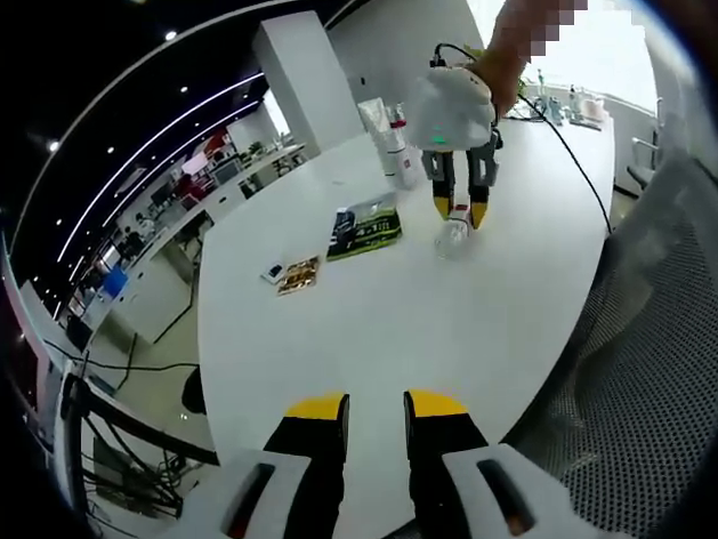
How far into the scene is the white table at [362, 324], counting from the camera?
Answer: about 24.2cm
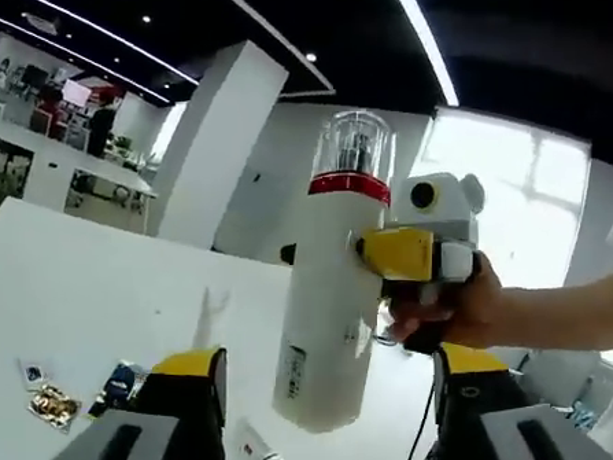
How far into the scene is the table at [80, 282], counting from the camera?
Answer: about 50.2cm
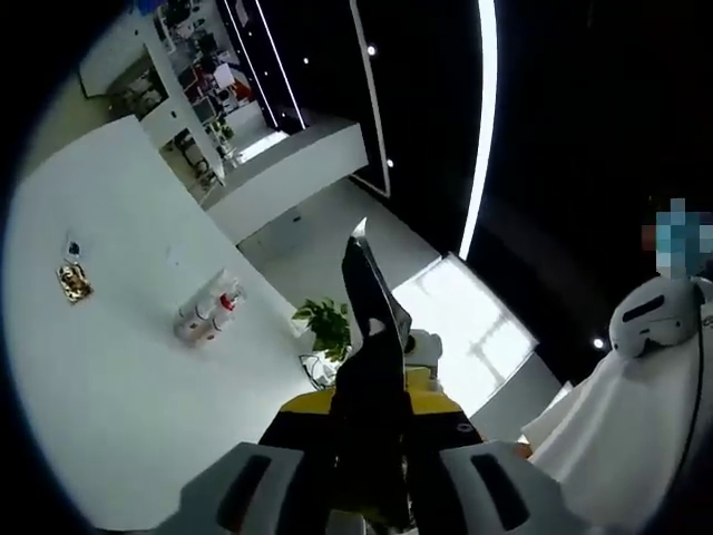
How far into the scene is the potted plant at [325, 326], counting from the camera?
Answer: about 118.3cm
